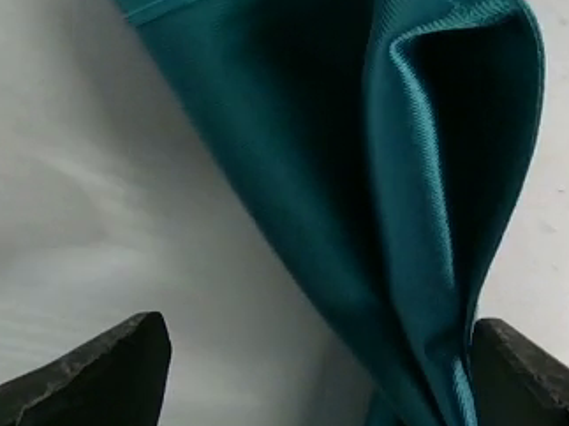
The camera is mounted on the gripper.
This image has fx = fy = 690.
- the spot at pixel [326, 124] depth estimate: 6.0 in
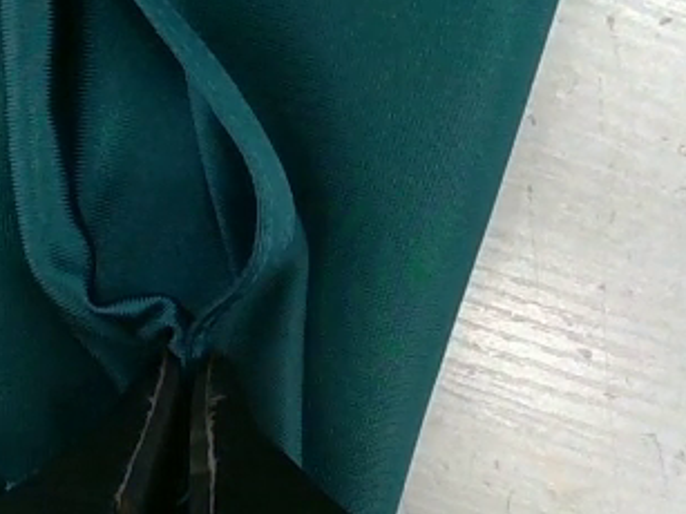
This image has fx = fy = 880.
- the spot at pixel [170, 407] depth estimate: 4.5 in
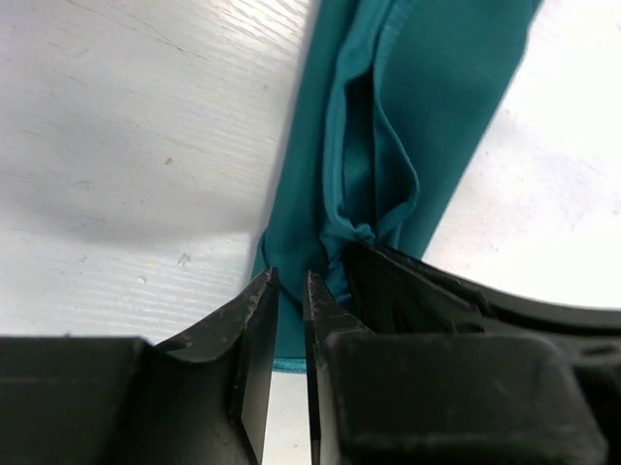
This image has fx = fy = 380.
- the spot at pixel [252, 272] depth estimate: 7.1 in
